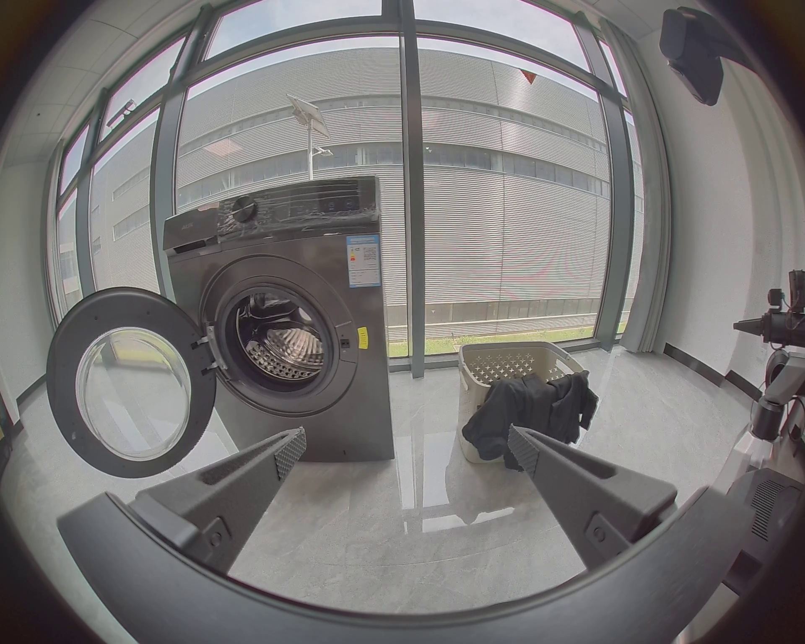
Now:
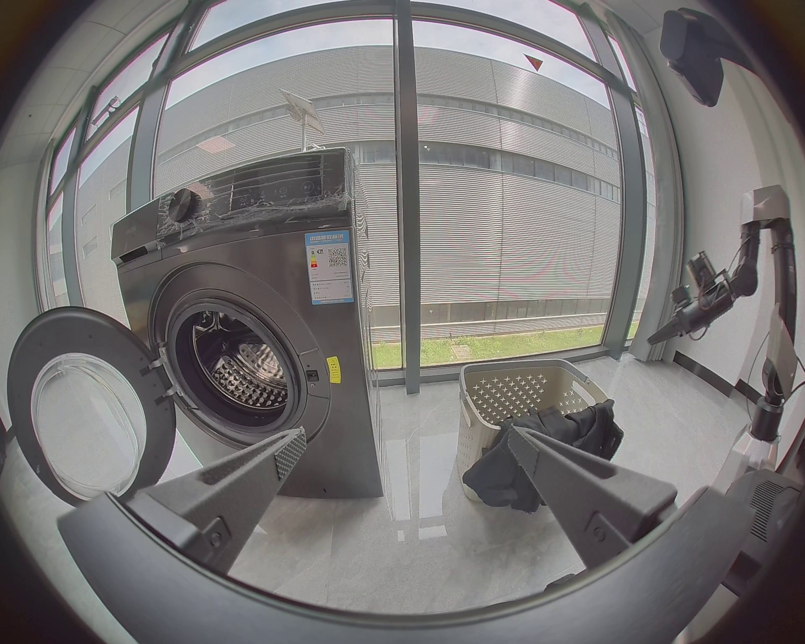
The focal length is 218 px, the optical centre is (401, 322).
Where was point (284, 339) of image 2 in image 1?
[324, 315]
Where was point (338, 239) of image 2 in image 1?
[370, 240]
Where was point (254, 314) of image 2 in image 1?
[302, 295]
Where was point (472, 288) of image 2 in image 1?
[471, 284]
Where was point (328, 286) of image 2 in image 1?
[362, 274]
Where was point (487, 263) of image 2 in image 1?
[489, 262]
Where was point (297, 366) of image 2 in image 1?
[332, 337]
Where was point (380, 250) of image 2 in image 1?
[389, 250]
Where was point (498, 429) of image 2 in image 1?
[489, 387]
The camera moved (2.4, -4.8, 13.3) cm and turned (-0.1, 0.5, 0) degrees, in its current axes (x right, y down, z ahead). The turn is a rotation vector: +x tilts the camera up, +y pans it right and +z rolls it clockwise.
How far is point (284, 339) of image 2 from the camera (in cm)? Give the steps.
Match in image 1: (324, 315)
Lens distortion: too large to triangulate
Estimated depth ~ 35.7 cm
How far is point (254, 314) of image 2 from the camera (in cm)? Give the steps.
Match in image 1: (302, 295)
Lens distortion: too large to triangulate
Estimated depth ~ 33.6 cm
